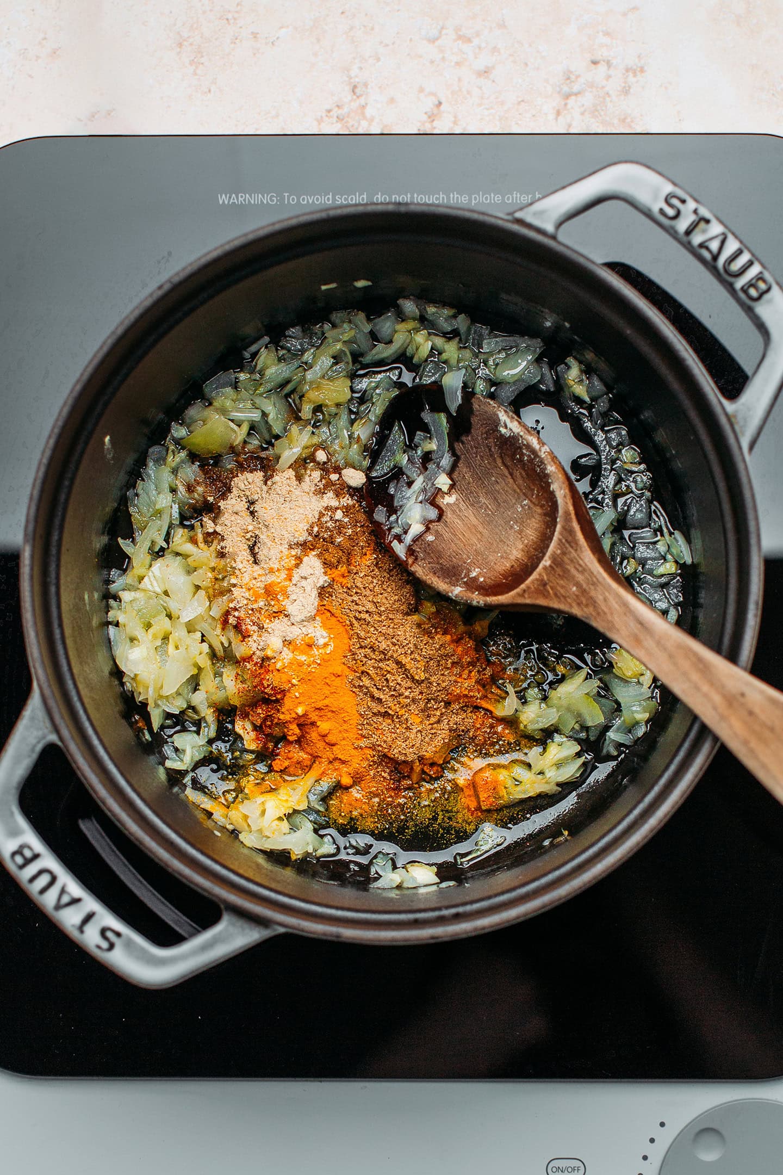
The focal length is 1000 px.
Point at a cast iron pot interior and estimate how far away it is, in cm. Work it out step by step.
Location: (298, 296)
Opposite edges: (75, 766), (656, 314)
Apparent span = √((656 - 75)² + (766 - 314)²) = 736 px
Physical span ≈ 24.7 cm
Depth = focal length · physical span / apparent span = 1000 · 24.7 / 736 = 33.6 cm
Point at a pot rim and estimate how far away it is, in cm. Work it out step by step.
Location: (185, 851)
Opposite edges: (355, 210), (366, 939)
Apparent span = √((366 - 355)² + (939 - 210)²) = 729 px
Physical span ≈ 23.0 cm
Depth = focal length · physical span / apparent span = 1000 · 23.0 / 729 = 31.6 cm
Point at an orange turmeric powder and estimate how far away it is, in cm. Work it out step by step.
Location: (321, 706)
Opposite edges: (318, 610), (323, 777)
Apparent span = √((323 - 318)² + (777 - 610)²) = 167 px
Physical span ≈ 5.9 cm
Depth = focal length · physical span / apparent span = 1000 · 5.9 / 167 = 35.3 cm
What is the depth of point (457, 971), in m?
0.36
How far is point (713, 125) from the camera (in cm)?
38.3
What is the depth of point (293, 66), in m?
0.38
